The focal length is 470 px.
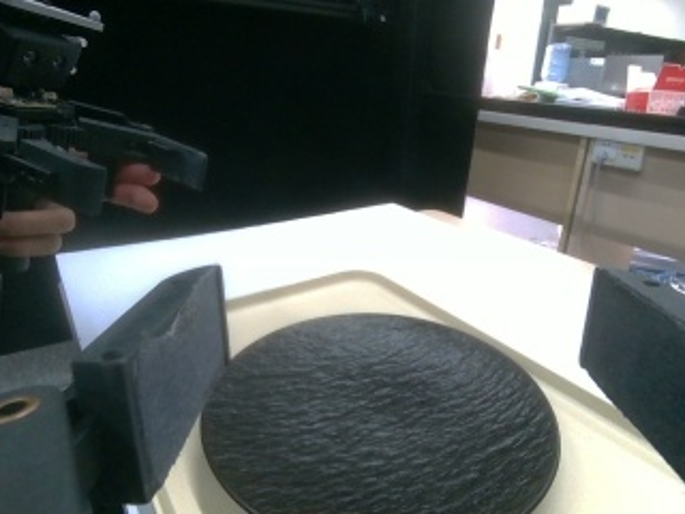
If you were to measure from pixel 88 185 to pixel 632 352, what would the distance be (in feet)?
0.76

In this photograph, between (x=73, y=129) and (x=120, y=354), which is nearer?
(x=120, y=354)

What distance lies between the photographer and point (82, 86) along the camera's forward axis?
36.65 inches

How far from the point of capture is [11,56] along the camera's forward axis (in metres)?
0.24

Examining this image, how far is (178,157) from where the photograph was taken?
0.988 ft

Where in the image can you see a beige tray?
[305, 294]

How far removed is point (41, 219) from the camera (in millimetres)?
286

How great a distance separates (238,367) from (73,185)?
0.15 metres

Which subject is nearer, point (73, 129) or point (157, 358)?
point (157, 358)

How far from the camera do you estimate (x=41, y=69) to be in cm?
26.0

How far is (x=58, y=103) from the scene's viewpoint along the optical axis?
10.78 inches

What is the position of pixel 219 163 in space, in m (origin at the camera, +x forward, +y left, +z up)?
(1.162, 0.303, 0.230)

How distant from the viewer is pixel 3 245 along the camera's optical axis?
28.3 centimetres

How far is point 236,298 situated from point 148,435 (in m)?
0.38

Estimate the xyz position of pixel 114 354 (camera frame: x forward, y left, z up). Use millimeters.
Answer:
(63, 30, -13)

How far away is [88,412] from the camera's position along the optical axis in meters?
0.06

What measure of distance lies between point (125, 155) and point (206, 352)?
258 millimetres

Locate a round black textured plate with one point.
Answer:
(379, 412)
